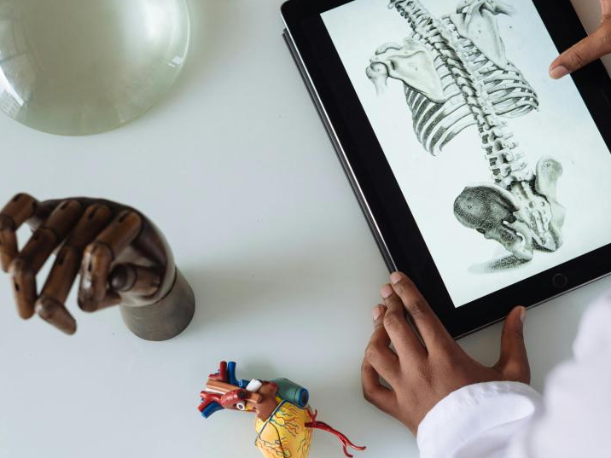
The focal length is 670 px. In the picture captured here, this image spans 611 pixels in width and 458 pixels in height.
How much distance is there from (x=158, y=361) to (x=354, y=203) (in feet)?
0.71

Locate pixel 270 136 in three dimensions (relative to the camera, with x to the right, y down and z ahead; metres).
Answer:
(-0.03, -0.08, 0.61)

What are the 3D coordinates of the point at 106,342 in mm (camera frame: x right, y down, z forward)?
(-168, 96, 567)

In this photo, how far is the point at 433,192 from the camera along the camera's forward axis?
22.7 inches

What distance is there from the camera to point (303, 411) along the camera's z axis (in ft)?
1.74

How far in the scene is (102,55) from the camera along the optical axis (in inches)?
22.0

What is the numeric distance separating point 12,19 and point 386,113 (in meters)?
0.32

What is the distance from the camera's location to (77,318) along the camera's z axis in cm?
56

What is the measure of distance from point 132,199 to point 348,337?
0.22 meters

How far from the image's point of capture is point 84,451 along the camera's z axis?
1.81 ft

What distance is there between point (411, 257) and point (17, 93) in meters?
0.35

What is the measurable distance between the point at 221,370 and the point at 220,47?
30cm

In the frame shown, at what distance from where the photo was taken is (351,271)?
1.93 ft

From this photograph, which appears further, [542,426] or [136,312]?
[136,312]

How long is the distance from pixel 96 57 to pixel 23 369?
27 cm

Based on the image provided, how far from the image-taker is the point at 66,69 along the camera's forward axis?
0.55 m

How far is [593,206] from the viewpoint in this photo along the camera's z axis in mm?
586

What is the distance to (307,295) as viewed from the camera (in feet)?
1.91

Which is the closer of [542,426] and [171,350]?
[542,426]

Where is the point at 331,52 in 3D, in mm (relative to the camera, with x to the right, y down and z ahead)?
(23, -156, 595)

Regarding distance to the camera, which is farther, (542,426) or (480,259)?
(480,259)
